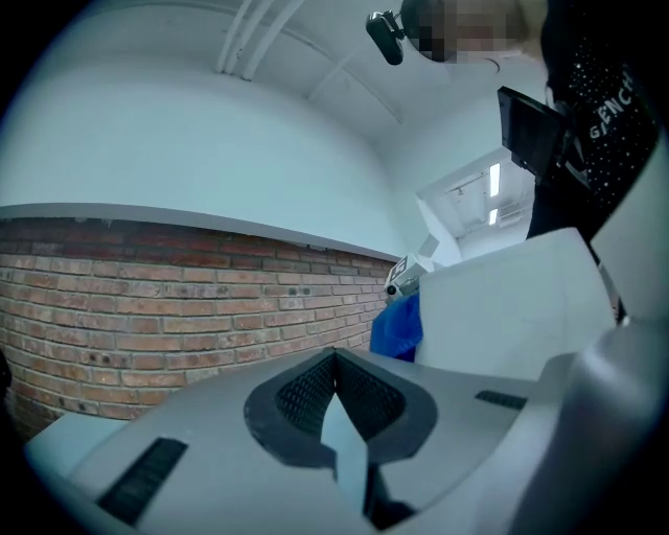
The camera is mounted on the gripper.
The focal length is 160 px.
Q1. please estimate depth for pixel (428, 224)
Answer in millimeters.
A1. 1371 mm

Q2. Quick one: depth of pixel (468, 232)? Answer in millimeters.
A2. 4868 mm

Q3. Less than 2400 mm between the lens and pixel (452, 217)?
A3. no

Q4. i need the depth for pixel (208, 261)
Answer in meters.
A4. 0.510 m

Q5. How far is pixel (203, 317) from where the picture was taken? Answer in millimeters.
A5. 451 mm

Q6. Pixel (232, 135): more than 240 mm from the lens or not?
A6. yes

